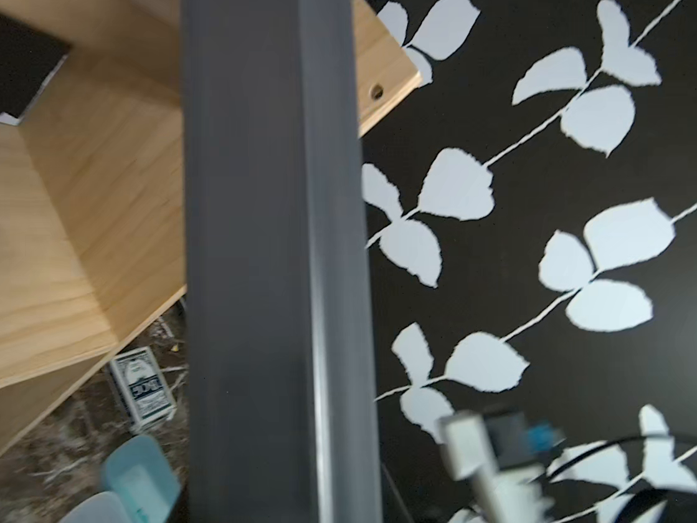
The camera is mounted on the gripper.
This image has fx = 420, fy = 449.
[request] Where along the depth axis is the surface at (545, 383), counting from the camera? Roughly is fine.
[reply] ~61 centimeters
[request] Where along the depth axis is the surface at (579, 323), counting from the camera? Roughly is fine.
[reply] ~59 centimeters
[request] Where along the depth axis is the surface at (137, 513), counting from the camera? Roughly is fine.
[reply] ~8 centimeters
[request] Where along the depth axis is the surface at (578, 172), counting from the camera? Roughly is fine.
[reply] ~58 centimeters
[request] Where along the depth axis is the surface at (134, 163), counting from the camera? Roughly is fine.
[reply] ~28 centimeters
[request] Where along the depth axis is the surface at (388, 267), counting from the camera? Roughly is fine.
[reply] ~66 centimeters
